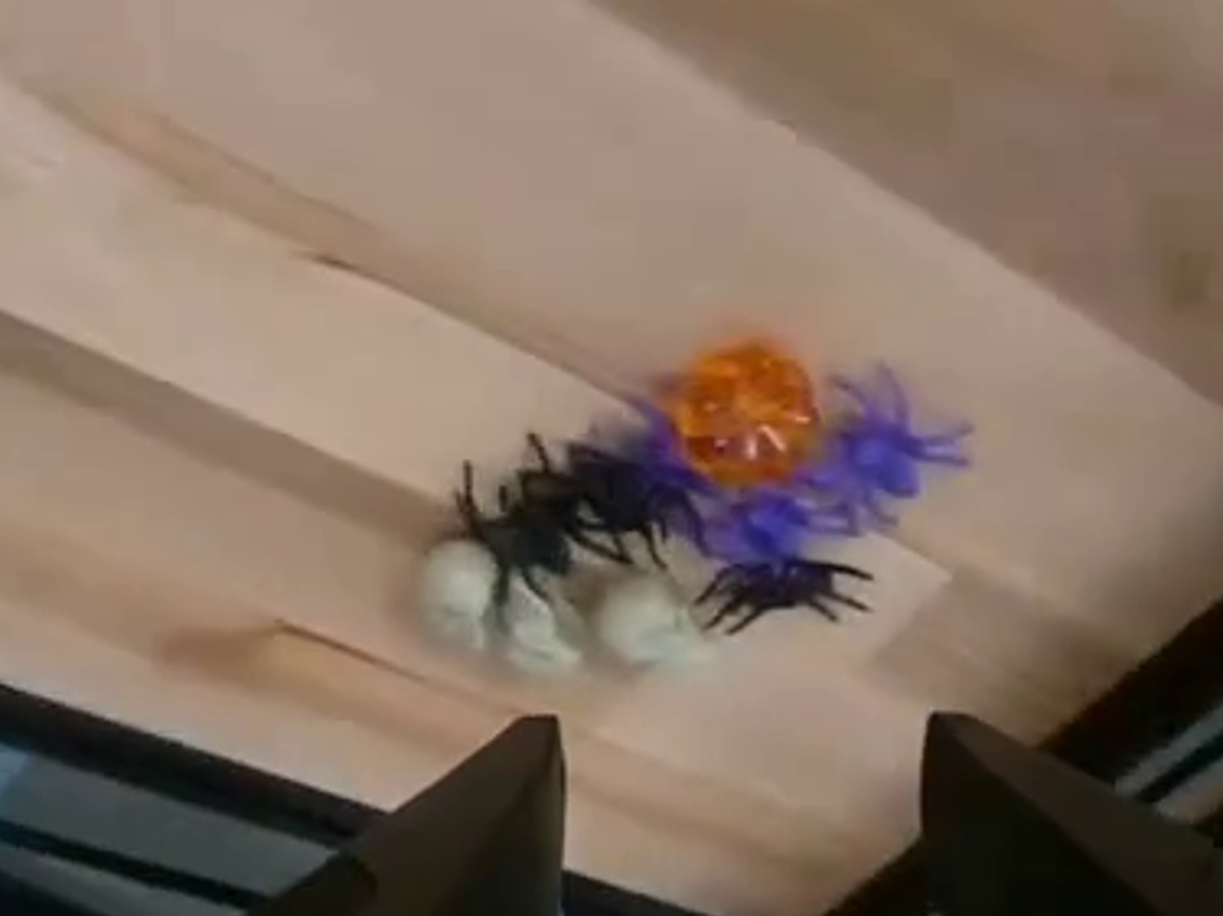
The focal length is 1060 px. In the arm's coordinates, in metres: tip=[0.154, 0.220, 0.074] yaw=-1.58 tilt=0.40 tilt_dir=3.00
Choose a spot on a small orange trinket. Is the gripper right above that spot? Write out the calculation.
Small orange trinket: pixel (738, 402)
Going straight down, the gripper lands at: (754, 348)
Gap right in the picture: about -0.002 m
Gap up in the picture: about -0.008 m
Picture right, in the arm's axes = (cos(yaw), sin(yaw)) = (cos(-1.58), sin(-1.58)) = (-0.009, -1.000)
Picture up, in the arm's axes = (-sin(yaw), cos(yaw)) = (1.000, -0.009)
Move = gap right * picture right + gap up * picture up = -0.002 * (-0.009, -1.000) + (-0.008) * (1.000, -0.009) = (-0.008, 0.002) m
Goal = tip + move = (0.154, 0.220) + (-0.008, 0.002) = (0.146, 0.222) m
Distance to move = sqrt((-0.008)^2 + 0.002^2) = 0.008 m
Lined up (within 0.02 m)? 0.008 < 0.02, so yes
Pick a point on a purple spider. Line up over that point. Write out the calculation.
Purple spider: pixel (869, 474)
Going straight down, the gripper lands at: (754, 348)
Gap right in the picture: about 0.021 m
Gap up in the picture: about -0.024 m
Picture right, in the arm's axes = (cos(yaw), sin(yaw)) = (cos(-1.58), sin(-1.58)) = (-0.009, -1.000)
Picture up, in the arm's axes = (-sin(yaw), cos(yaw)) = (1.000, -0.009)
Move = gap right * picture right + gap up * picture up = 0.021 * (-0.009, -1.000) + (-0.024) * (1.000, -0.009) = (-0.024, -0.021) m
Goal = tip + move = (0.154, 0.220) + (-0.024, -0.021) = (0.130, 0.199) m
Distance to move = sqrt((-0.024)^2 + (-0.021)^2) = 0.032 m
Already lined up (within 0.02 m)? 0.032 >= 0.02, so no
